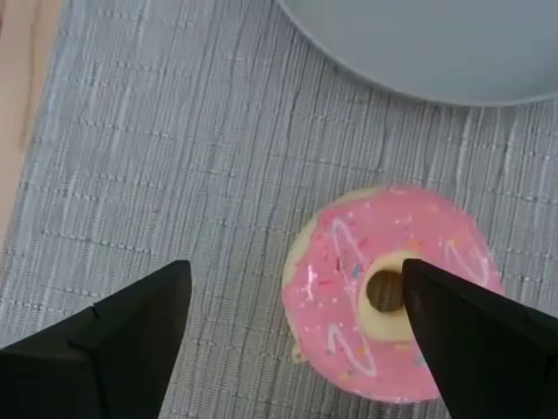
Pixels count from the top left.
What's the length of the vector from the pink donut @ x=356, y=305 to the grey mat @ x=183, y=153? Just about 9.8 cm.
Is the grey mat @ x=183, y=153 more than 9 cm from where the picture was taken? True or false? true
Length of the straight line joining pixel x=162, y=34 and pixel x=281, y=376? Roughly 16.2 cm.
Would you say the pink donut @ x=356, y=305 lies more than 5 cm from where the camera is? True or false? true
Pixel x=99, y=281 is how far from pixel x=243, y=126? I get 9.4 cm.
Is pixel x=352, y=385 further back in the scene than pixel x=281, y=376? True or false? false
